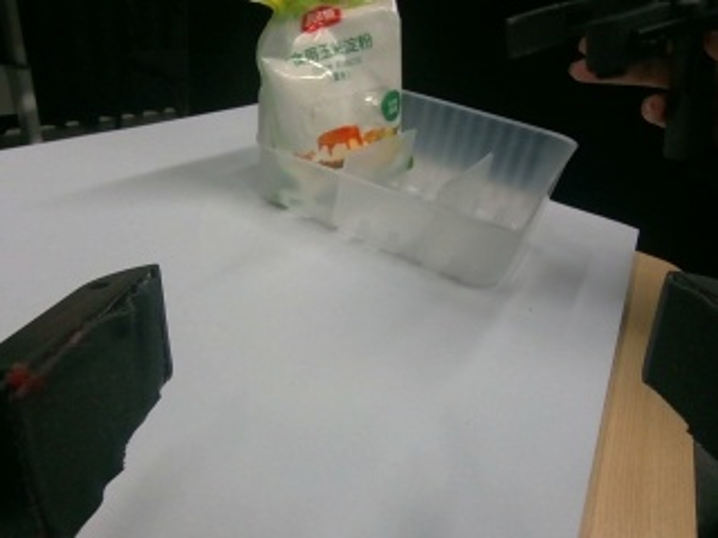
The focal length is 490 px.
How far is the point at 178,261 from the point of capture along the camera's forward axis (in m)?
0.318

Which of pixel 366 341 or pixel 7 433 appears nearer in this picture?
pixel 7 433

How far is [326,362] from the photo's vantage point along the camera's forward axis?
10.24 inches

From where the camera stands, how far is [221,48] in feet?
4.507

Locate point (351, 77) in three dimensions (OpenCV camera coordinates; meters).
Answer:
(-0.006, -0.156, 0.394)

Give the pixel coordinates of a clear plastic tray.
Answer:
(447, 202)

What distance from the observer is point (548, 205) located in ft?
1.692

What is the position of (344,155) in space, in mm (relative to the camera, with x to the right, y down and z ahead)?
(-12, -94, 403)

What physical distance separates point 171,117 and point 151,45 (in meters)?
0.351

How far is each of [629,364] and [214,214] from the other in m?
0.313

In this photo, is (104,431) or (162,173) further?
(162,173)

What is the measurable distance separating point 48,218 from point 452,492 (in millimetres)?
317

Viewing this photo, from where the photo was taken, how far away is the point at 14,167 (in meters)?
0.395

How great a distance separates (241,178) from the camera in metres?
0.451

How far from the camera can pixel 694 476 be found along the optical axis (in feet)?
0.778

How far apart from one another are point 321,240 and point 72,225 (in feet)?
0.570

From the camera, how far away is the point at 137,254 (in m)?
0.317

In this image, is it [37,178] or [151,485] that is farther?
[37,178]
